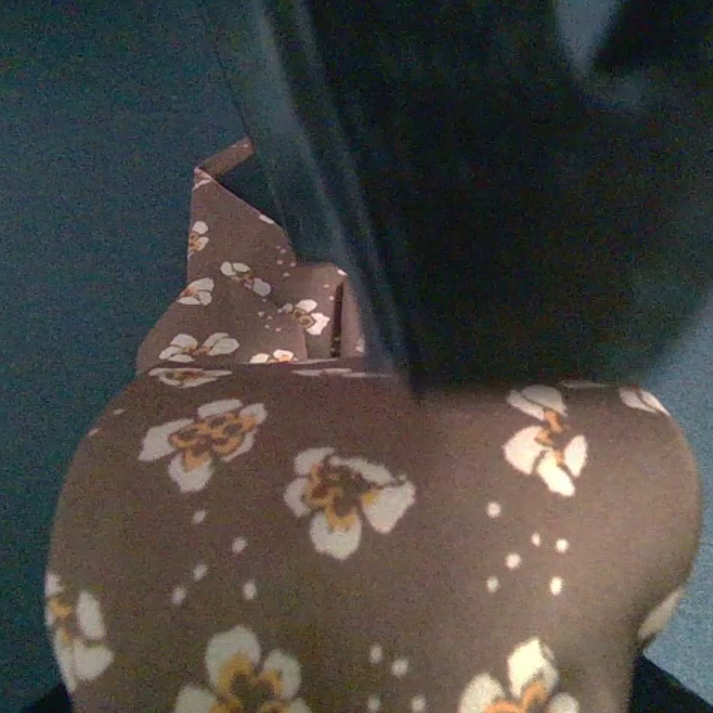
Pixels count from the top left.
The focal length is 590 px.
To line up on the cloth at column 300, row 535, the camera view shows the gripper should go up.
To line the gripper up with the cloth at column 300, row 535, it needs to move 0.005 meters left.
